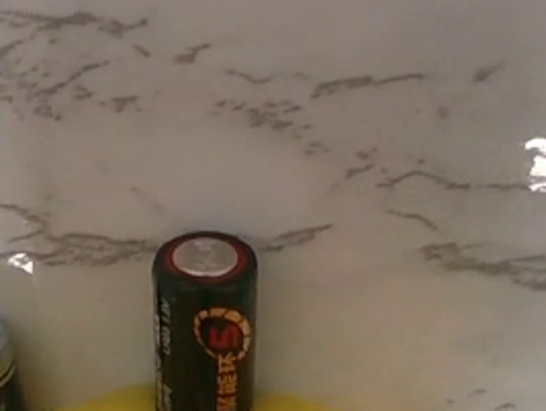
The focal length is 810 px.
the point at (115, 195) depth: 80mm
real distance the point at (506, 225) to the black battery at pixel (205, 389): 33mm
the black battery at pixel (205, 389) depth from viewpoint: 80mm
